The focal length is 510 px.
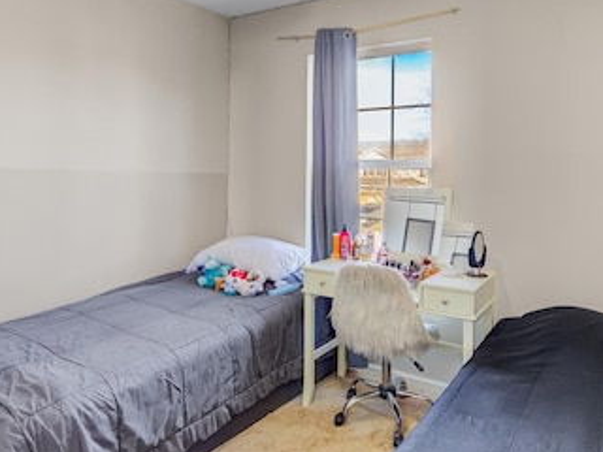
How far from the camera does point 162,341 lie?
2.37 metres

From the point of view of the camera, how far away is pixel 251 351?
2655 mm

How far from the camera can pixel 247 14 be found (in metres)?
3.68

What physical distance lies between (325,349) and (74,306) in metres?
1.45

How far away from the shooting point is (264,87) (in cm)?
366

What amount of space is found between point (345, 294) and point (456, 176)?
3.16ft

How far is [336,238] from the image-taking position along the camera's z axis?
3159mm

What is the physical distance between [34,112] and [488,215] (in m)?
2.53

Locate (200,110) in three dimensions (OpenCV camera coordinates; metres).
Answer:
(-0.73, -0.85, 3.63)

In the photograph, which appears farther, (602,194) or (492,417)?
(602,194)

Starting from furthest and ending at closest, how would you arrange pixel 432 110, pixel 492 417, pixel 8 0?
pixel 432 110 > pixel 8 0 > pixel 492 417

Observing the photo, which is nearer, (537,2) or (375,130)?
(537,2)

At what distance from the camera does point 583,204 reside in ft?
8.49

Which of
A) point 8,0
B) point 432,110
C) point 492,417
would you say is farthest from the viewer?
point 432,110

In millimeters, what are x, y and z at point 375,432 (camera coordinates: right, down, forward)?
(374, 1025, 2720)

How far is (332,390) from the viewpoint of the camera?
3174mm

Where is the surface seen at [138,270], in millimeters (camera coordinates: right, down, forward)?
(-1046, 268, 3306)

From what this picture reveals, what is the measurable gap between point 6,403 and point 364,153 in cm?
235

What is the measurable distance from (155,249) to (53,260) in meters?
0.70

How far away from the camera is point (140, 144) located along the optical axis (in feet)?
10.6

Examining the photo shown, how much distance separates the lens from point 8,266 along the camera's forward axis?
263 cm

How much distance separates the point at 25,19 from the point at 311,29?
1.76 m

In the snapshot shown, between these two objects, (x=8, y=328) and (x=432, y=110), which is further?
(x=432, y=110)
